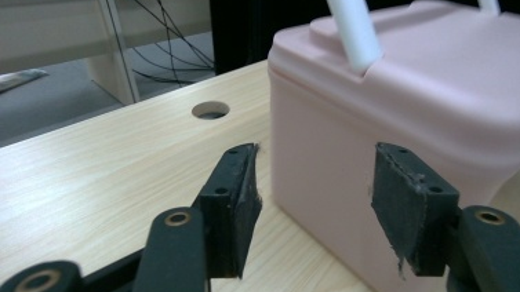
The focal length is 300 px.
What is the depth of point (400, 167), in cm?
8.6
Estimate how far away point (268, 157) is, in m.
0.321
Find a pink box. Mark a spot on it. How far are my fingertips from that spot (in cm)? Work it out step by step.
Where the fingertips would meet: pixel (317, 164), depth: about 11.4 cm
Pink box: pixel (442, 117), depth: about 12.8 cm
Ahead = object depth - fingertip depth = 12.8 - 11.4 = 1.4 cm
Right of the fingertips: about 5.5 cm
Down from the fingertips: about -1.9 cm
Total distance = sqrt(ahead^2 + right^2 + down^2) = sqrt(1.4^2 + 5.5^2 + (-1.9)^2) = 6.0 cm
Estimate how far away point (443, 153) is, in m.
0.130
